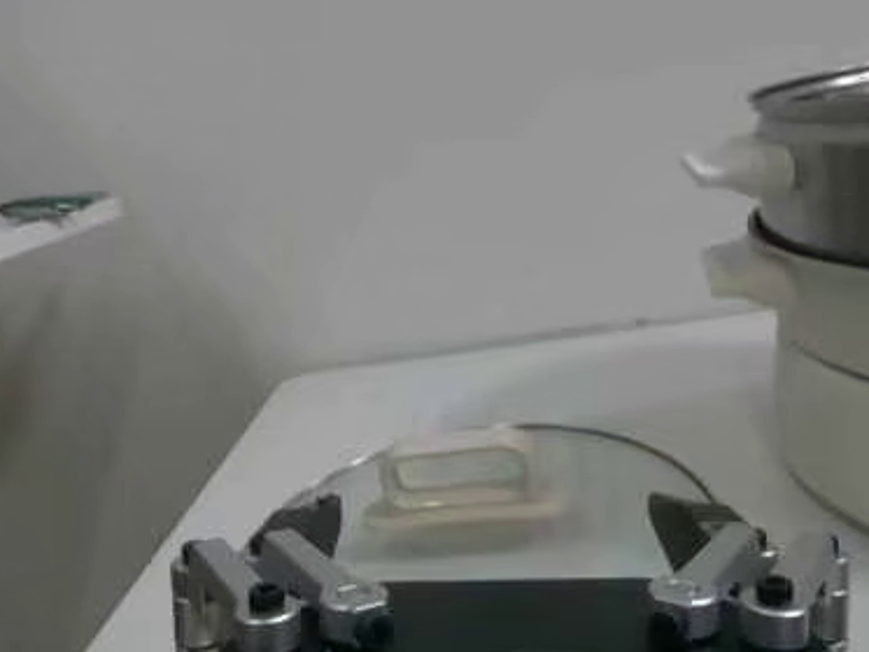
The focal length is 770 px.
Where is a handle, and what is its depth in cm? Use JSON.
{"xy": [746, 168], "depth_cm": 38.0}
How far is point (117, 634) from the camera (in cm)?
42.4
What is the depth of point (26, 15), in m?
0.695
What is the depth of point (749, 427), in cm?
52.4
